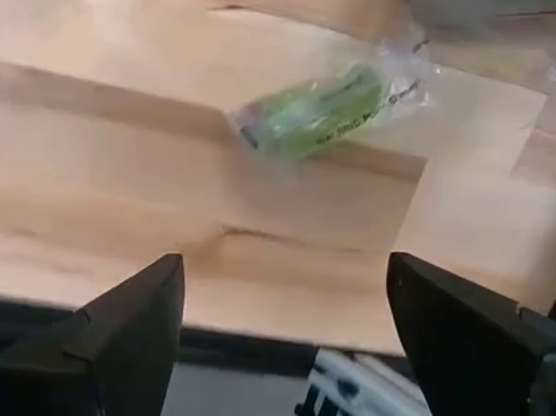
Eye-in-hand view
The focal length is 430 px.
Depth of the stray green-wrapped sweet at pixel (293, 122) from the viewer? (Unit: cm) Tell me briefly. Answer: The depth of the stray green-wrapped sweet at pixel (293, 122) is 16.2 cm.
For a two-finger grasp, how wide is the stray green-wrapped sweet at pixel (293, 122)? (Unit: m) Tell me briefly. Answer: The estimated width of the stray green-wrapped sweet at pixel (293, 122) is 0.025 m.
